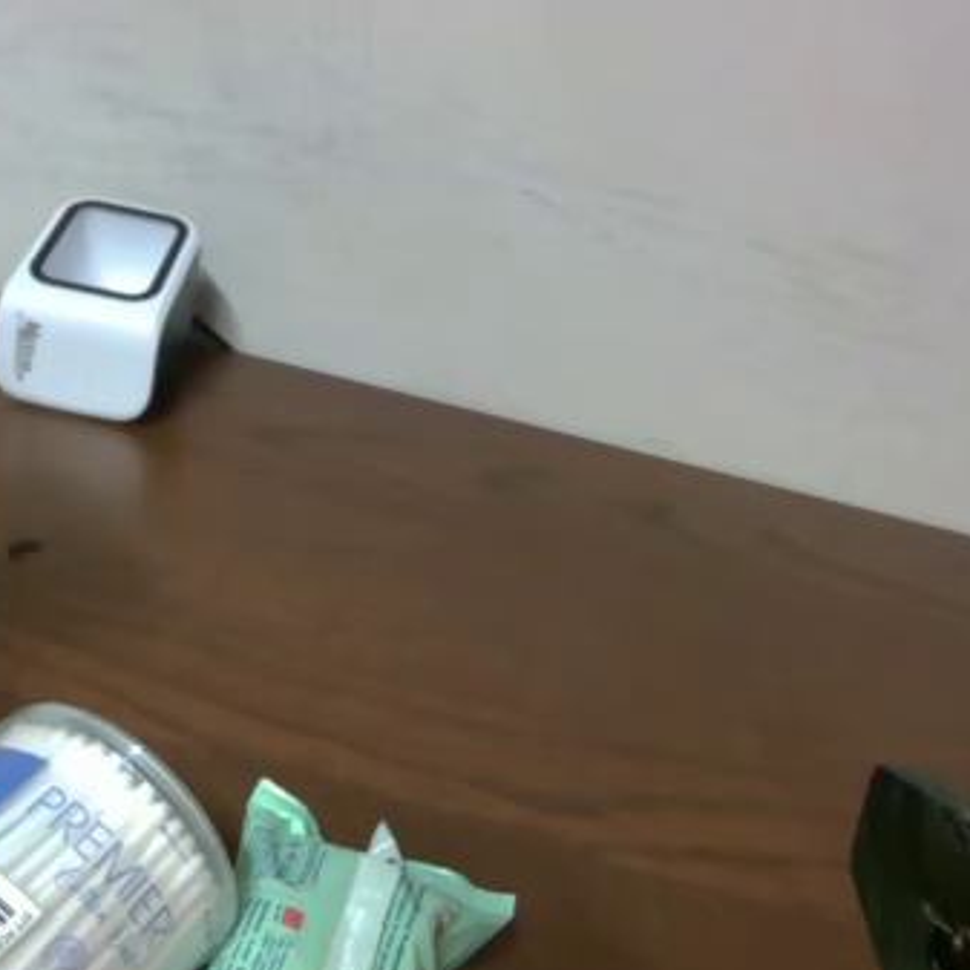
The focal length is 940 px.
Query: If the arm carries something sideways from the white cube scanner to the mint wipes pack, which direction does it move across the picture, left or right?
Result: Right
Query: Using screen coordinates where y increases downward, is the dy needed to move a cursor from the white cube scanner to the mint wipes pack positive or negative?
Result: Positive
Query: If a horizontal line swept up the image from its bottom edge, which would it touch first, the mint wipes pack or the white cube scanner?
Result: The mint wipes pack
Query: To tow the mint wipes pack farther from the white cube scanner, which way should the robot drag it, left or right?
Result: Right
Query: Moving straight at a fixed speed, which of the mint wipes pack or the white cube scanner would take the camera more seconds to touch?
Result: The white cube scanner
